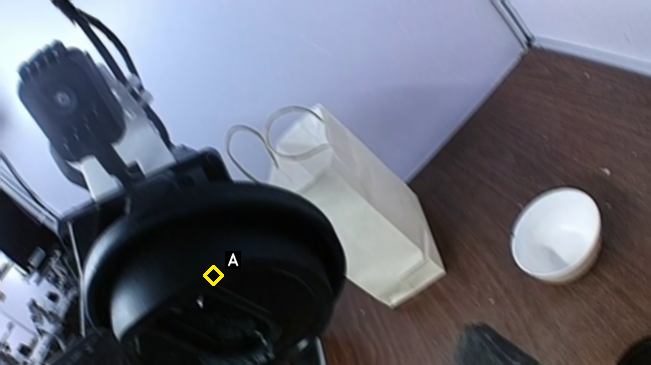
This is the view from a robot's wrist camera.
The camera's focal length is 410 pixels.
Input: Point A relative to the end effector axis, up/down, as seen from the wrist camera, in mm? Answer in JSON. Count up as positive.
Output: {"up_mm": 17}
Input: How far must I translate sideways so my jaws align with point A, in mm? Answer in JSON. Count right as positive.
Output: {"right_mm": -19}
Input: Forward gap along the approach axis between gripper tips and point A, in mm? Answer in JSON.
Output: {"result_mm": 13}
